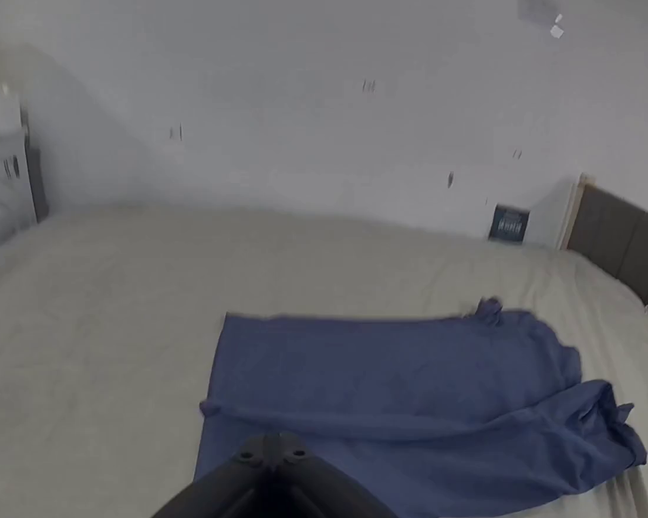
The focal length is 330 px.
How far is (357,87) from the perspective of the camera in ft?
3.398

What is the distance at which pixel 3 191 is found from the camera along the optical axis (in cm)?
76.2

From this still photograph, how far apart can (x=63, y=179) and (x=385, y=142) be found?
1247 millimetres

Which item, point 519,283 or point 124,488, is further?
point 519,283

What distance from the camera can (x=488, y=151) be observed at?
1.143m

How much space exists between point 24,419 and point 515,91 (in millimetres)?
1587

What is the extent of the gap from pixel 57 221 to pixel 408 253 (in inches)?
42.41

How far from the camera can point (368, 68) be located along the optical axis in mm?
1013

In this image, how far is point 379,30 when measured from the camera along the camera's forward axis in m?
0.960

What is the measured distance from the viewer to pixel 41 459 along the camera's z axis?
22.1 centimetres

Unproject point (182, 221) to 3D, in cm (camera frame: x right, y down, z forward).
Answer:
(-40.7, -11.7, 91.3)

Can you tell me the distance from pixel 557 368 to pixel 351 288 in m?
0.424

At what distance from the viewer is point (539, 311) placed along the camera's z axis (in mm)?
676

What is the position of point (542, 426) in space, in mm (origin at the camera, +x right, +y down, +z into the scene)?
(324, 222, 377)

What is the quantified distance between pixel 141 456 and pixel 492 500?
389 millimetres

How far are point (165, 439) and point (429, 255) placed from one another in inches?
30.72

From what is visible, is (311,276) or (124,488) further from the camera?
(311,276)

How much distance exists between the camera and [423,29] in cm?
96.3

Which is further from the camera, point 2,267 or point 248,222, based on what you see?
point 248,222

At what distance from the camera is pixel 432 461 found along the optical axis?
0.322 m

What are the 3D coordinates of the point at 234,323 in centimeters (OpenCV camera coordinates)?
(-13.9, 10.0, 50.1)

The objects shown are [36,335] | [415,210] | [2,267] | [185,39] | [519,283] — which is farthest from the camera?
[415,210]

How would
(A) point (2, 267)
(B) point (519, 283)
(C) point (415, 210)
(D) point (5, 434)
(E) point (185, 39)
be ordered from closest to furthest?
(D) point (5, 434) → (A) point (2, 267) → (B) point (519, 283) → (E) point (185, 39) → (C) point (415, 210)
